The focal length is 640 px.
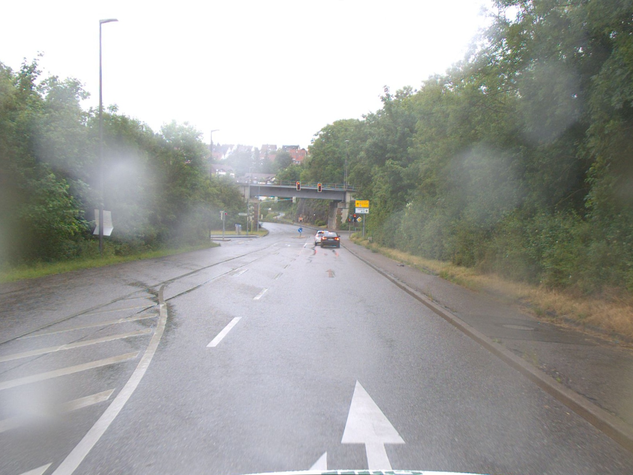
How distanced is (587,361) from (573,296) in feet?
20.2

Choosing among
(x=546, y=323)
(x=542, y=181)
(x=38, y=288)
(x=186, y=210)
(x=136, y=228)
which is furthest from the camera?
(x=186, y=210)

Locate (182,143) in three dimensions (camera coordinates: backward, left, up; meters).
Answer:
(-42.66, 8.87, 5.97)

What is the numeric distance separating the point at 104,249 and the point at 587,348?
24.0 m

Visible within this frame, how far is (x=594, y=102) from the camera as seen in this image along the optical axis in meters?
12.7

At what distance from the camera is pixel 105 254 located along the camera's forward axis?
28603mm

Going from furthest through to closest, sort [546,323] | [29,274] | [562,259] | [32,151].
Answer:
[32,151] → [29,274] → [562,259] → [546,323]

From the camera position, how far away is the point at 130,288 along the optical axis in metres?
16.2

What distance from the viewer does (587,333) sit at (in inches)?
393

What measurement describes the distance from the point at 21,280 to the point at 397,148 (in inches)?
1335

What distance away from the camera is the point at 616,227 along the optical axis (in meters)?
12.0

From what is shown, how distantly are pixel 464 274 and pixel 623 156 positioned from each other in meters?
9.33

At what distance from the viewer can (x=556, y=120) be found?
1599 centimetres

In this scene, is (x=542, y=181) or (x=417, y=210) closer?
(x=542, y=181)

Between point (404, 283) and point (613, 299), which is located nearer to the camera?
point (613, 299)

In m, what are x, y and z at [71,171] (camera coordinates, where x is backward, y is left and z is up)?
(-24.75, 9.38, 2.40)

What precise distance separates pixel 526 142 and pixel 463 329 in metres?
10.8

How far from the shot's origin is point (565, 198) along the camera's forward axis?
17596mm

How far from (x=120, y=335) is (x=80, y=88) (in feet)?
72.0

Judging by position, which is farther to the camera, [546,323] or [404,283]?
[404,283]

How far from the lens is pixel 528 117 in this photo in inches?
679

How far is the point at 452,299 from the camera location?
1420cm

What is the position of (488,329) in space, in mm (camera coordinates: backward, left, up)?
(-9479, -2571, -1319)
